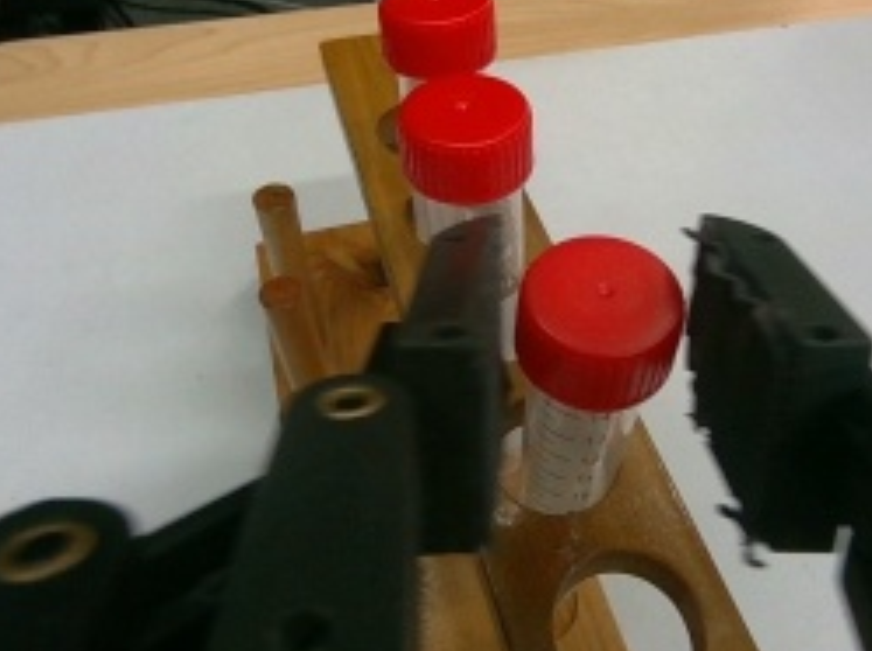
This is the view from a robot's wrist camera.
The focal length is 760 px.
Depth reading at the red cap at (597, 334)?
[A] 3.3 inches
[B] 0.6 inches
[C] 1.9 inches
[D] 1.1 inches
-> [A] 3.3 inches
Jaw opening for the red cap at (597, 334), in inches?
-> 0.7 inches
